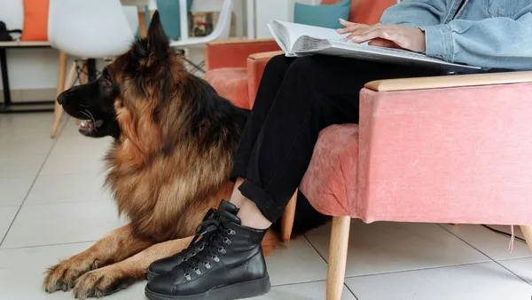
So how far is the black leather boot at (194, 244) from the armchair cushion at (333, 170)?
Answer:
about 0.40 metres
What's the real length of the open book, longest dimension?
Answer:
about 0.46 metres
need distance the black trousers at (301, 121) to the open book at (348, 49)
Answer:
about 0.21 metres
